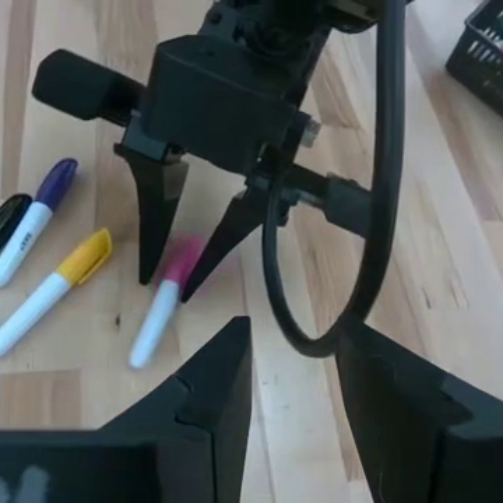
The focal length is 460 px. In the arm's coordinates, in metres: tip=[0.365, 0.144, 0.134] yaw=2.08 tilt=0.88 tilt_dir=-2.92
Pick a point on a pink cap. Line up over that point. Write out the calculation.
Pink cap: pixel (172, 274)
Spot straight below the gripper: (178, 414)
Gap right in the image ≈ -0.010 m
Gap up in the image ≈ 0.076 m
Image right, in the arm's axes = (cos(yaw), sin(yaw)) = (cos(2.08), sin(2.08)) = (-0.487, 0.873)
Image up, in the arm's axes = (-sin(yaw), cos(yaw)) = (-0.873, -0.487)
Move = gap right × image right + gap up × image up = -0.010 × (-0.487, 0.873) + 0.076 × (-0.873, -0.487) = (-0.061, -0.046) m
Goal = tip + move = (0.365, 0.144) + (-0.061, -0.046) = (0.304, 0.098) m
Distance to move = √((-0.061)² + (-0.046)²) = 0.076 m
Lined up before moving (within 0.02 m)? 0.076 ≥ 0.02, so no
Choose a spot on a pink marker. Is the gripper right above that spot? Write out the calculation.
Pink marker: pixel (144, 340)
Spot straight below the gripper: (178, 414)
Gap right in the image ≈ -0.023 m
Gap up in the image ≈ 0.035 m
Image right, in the arm's axes = (cos(yaw), sin(yaw)) = (cos(2.08), sin(2.08)) = (-0.487, 0.873)
Image up, in the arm's axes = (-sin(yaw), cos(yaw)) = (-0.873, -0.487)
Move = gap right × image right + gap up × image up = -0.023 × (-0.487, 0.873) + 0.035 × (-0.873, -0.487) = (-0.019, -0.037) m
Goal = tip + move = (0.365, 0.144) + (-0.019, -0.037) = (0.346, 0.107) m
Distance to move = √((-0.019)² + (-0.037)²) = 0.042 m
Lined up (within 0.02 m)? 0.042 ≥ 0.02, so no
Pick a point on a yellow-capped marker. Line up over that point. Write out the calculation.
Yellow-capped marker: pixel (85, 259)
Spot straight below the gripper: (178, 414)
Gap right in the image ≈ -0.058 m
Gap up in the image ≈ 0.076 m
Image right, in the arm's axes = (cos(yaw), sin(yaw)) = (cos(2.08), sin(2.08)) = (-0.487, 0.873)
Image up, in the arm's axes = (-sin(yaw), cos(yaw)) = (-0.873, -0.487)
Move = gap right × image right + gap up × image up = -0.058 × (-0.487, 0.873) + 0.076 × (-0.873, -0.487) = (-0.038, -0.088) m
Goal = tip + move = (0.365, 0.144) + (-0.038, -0.088) = (0.327, 0.056) m
Distance to move = √((-0.038)² + (-0.088)²) = 0.096 m
Lined up before moving (within 0.02 m)? 0.096 ≥ 0.02, so no
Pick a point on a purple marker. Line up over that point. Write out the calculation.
Purple marker: pixel (57, 182)
Spot straight below the gripper: (178, 414)
Gap right in the image ≈ -0.082 m
Gap up in the image ≈ 0.124 m
Image right, in the arm's axes = (cos(yaw), sin(yaw)) = (cos(2.08), sin(2.08)) = (-0.487, 0.873)
Image up, in the arm's axes = (-sin(yaw), cos(yaw)) = (-0.873, -0.487)
Move = gap right × image right + gap up × image up = -0.082 × (-0.487, 0.873) + 0.124 × (-0.873, -0.487) = (-0.068, -0.132) m
Goal = tip + move = (0.365, 0.144) + (-0.068, -0.132) = (0.297, 0.012) m
Distance to move = √((-0.068)² + (-0.132)²) = 0.148 m
Lined up before moving (within 0.02 m)? 0.148 ≥ 0.02, so no
